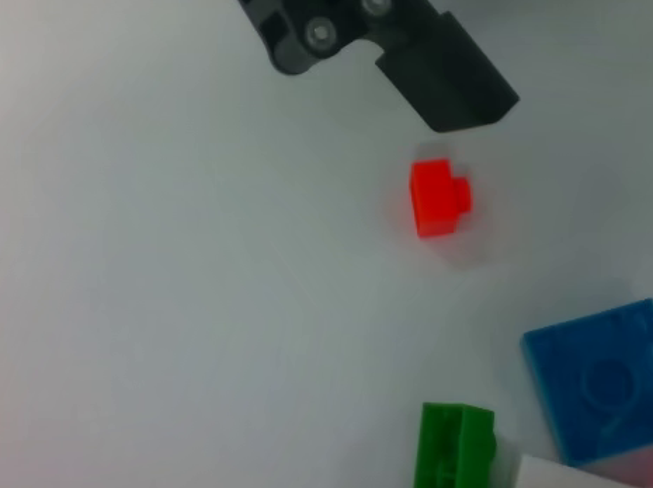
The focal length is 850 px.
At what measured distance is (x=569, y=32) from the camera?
22.7 centimetres

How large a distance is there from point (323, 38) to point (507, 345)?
4.01 inches

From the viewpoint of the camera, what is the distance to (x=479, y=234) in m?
0.216

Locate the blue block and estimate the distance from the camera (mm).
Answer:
(608, 380), 197 mm

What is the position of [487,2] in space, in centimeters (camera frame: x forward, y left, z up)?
(23.1, -4.4, 6.7)

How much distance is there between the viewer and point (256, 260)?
0.219 m

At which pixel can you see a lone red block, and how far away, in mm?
[437, 197], 206 mm

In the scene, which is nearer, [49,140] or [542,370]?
[542,370]

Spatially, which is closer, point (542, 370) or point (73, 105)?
point (542, 370)

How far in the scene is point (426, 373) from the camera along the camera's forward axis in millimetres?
209

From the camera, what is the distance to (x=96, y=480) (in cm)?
20.9

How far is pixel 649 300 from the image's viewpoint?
0.200 meters

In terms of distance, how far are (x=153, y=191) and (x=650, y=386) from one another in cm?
13.2

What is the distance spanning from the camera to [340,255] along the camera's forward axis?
0.218 meters

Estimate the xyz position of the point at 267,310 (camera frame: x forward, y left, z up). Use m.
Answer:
(0.216, 0.015, -0.017)

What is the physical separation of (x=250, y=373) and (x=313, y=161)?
0.057 meters

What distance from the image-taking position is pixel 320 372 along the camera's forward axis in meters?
0.211

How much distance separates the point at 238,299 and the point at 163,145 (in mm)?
47
